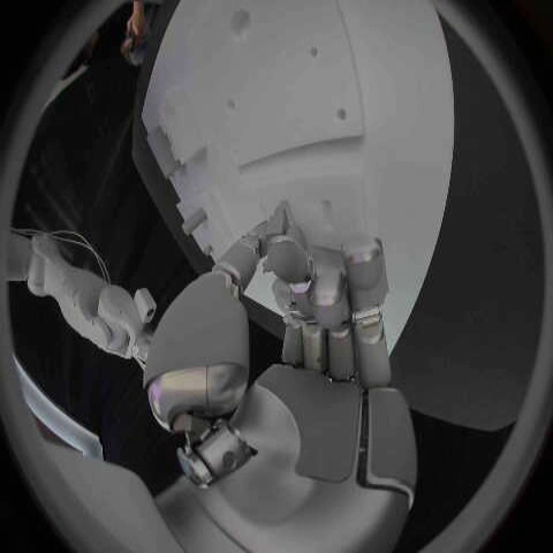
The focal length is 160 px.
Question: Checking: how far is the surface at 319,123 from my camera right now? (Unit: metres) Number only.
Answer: 0.070

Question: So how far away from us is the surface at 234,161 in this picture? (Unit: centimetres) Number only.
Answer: 13.3

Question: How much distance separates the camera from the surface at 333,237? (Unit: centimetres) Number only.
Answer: 11.2

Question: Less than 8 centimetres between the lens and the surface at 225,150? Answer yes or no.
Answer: no

